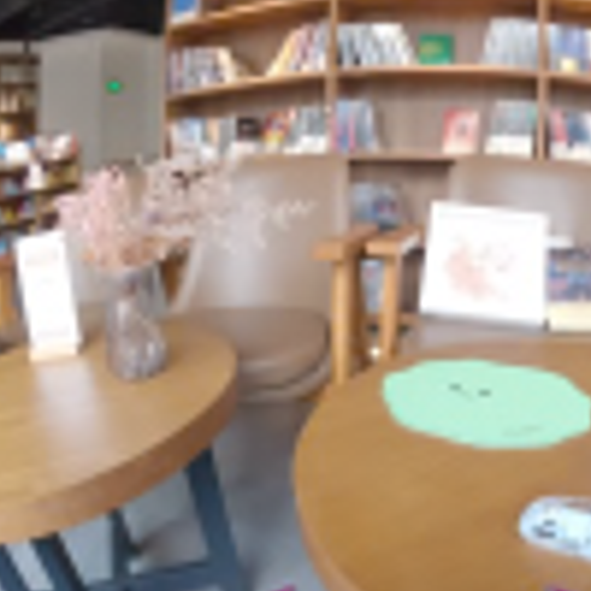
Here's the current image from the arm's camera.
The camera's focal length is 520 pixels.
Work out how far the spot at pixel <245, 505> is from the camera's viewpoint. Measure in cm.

126cm

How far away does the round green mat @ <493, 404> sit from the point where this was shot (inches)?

22in

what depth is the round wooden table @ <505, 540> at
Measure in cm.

34cm

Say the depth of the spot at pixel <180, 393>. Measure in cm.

65cm

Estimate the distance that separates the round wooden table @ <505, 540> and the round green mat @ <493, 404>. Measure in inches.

9in

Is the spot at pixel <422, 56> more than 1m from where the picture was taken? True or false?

true

